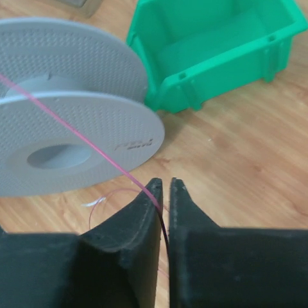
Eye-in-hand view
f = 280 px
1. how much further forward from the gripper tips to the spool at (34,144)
Approx. 59 millimeters
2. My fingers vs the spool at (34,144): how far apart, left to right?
Left: 104 millimeters
